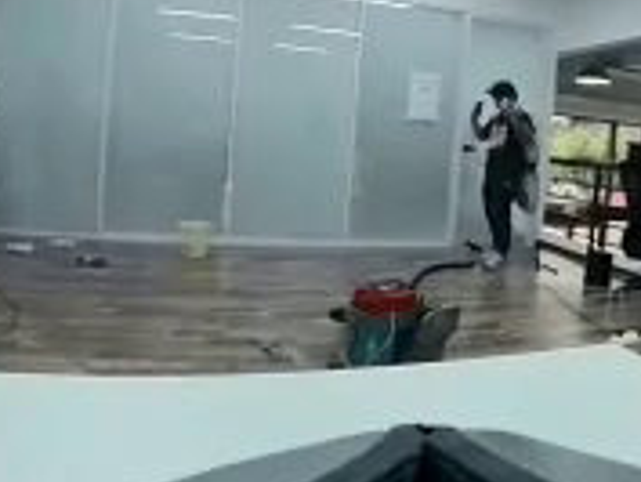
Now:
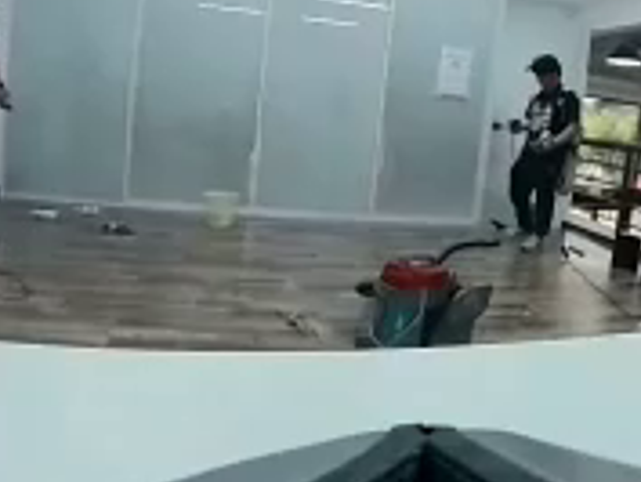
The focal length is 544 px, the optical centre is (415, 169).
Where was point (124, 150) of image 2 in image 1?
[98, 182]
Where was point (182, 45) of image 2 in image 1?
[154, 77]
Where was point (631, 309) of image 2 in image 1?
[604, 324]
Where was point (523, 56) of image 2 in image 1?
[484, 80]
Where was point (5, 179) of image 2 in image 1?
out of view
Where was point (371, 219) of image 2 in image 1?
[345, 244]
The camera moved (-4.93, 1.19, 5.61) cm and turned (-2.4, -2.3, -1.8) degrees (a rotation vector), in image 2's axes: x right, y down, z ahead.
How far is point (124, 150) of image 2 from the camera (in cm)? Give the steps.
Same point in image 1: (98, 182)
Lens distortion: too large to triangulate
Estimated depth ≈ 416.9 cm
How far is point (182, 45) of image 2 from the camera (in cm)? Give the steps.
Same point in image 1: (154, 77)
Lens distortion: too large to triangulate
Estimated depth ≈ 423.4 cm
